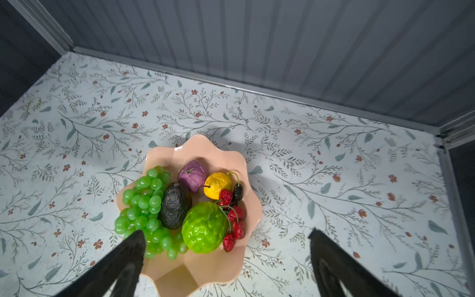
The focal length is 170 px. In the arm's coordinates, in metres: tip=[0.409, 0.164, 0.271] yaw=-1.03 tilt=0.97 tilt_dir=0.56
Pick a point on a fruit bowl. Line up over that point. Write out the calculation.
Fruit bowl: pixel (178, 276)
Going straight down, the gripper lands at: (230, 241)
Offset right in the picture ≈ -0.083 m
Offset up in the picture ≈ -0.046 m
Picture right, in the arm's axes = (cos(yaw), sin(yaw)) = (cos(-1.03), sin(-1.03)) = (0.515, -0.857)
Picture up, in the arm's axes = (-sin(yaw), cos(yaw)) = (0.857, 0.515)
Move = offset right * picture right + offset up * picture up = -0.083 * (0.515, -0.857) + (-0.046) * (0.857, 0.515) = (-0.082, 0.047) m
New position = tip + move = (0.409, 0.164) + (-0.082, 0.047) = (0.327, 0.211) m
Distance to move = sqrt((-0.082)^2 + 0.047^2) = 0.095 m
Lined up already (within 0.02 m)? 0.095 >= 0.02, so no
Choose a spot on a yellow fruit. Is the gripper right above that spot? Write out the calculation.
Yellow fruit: pixel (218, 181)
Going straight down, the gripper lands at: (230, 241)
Offset right in the picture ≈ -0.022 m
Offset up in the picture ≈ 0.091 m
Picture right, in the arm's axes = (cos(yaw), sin(yaw)) = (cos(-1.03), sin(-1.03)) = (0.515, -0.857)
Picture up, in the arm's axes = (-sin(yaw), cos(yaw)) = (0.857, 0.515)
Move = offset right * picture right + offset up * picture up = -0.022 * (0.515, -0.857) + 0.091 * (0.857, 0.515) = (0.067, 0.066) m
New position = tip + move = (0.409, 0.164) + (0.067, 0.066) = (0.476, 0.230) m
Distance to move = sqrt(0.067^2 + 0.066^2) = 0.094 m
Lined up (within 0.02 m)? 0.094 >= 0.02, so no
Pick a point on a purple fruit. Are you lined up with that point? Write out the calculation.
Purple fruit: pixel (192, 175)
Going straight down, the gripper lands at: (230, 241)
Offset right in the picture ≈ -0.071 m
Offset up in the picture ≈ 0.101 m
Picture right, in the arm's axes = (cos(yaw), sin(yaw)) = (cos(-1.03), sin(-1.03)) = (0.515, -0.857)
Picture up, in the arm's axes = (-sin(yaw), cos(yaw)) = (0.857, 0.515)
Move = offset right * picture right + offset up * picture up = -0.071 * (0.515, -0.857) + 0.101 * (0.857, 0.515) = (0.050, 0.113) m
New position = tip + move = (0.409, 0.164) + (0.050, 0.113) = (0.459, 0.277) m
Distance to move = sqrt(0.050^2 + 0.113^2) = 0.124 m
Lined up (within 0.02 m)? 0.124 >= 0.02, so no
